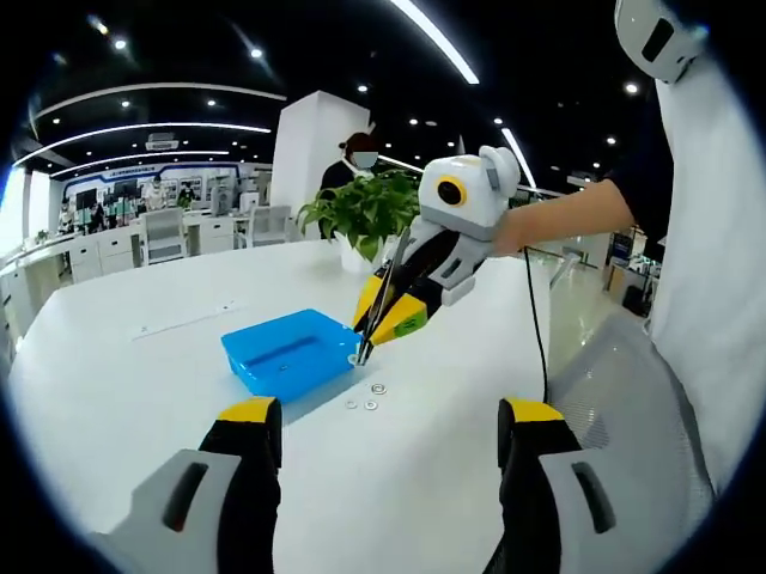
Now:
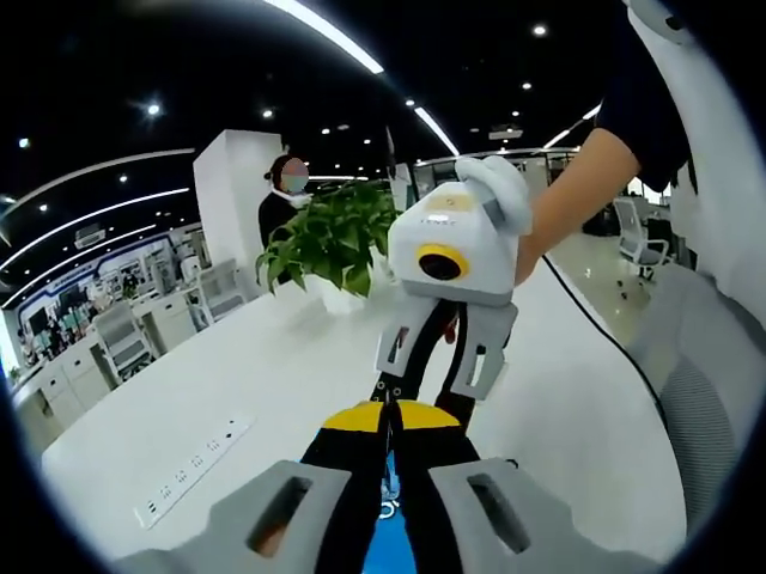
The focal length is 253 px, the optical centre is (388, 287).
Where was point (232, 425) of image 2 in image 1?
[232, 304]
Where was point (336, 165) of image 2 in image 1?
[416, 157]
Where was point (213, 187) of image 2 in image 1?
[293, 137]
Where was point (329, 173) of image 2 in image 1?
[407, 162]
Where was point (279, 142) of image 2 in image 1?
[366, 118]
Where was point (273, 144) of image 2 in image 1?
[360, 118]
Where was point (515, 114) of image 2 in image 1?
[596, 165]
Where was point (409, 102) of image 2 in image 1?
[498, 120]
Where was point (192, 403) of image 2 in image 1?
[210, 286]
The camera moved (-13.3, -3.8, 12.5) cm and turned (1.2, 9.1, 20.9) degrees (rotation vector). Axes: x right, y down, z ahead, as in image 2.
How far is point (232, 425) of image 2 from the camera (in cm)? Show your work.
Match in image 1: (232, 304)
Lens distortion: too large to triangulate
Depth by eye ≈ 30.2 cm
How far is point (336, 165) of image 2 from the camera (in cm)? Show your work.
Match in image 1: (416, 157)
Lens distortion: too large to triangulate
Depth by eye ≈ 497.7 cm
